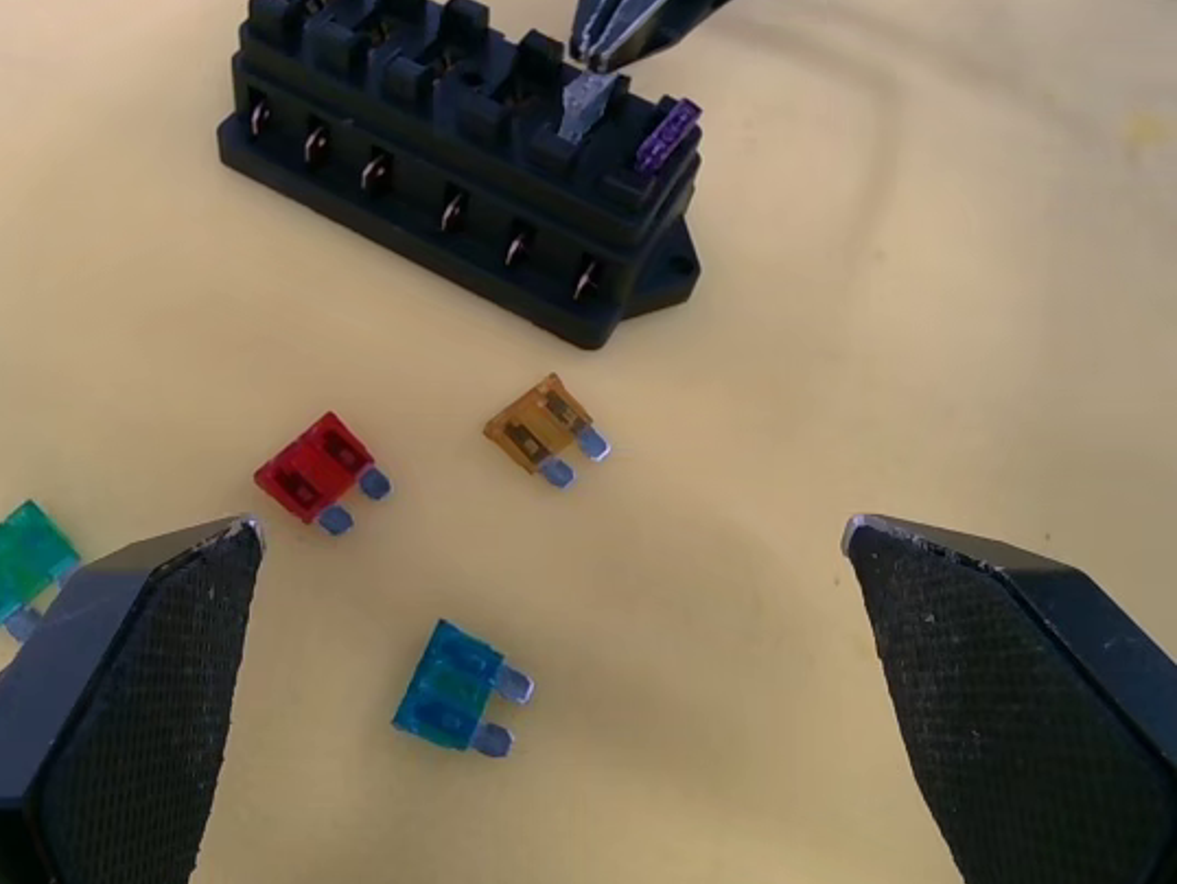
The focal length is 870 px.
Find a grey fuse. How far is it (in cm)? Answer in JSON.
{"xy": [585, 108], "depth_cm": 16.2}
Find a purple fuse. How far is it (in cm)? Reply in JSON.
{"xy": [663, 134], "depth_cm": 15.9}
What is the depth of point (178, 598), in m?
0.078
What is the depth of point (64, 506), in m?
0.145
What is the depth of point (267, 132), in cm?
18.6
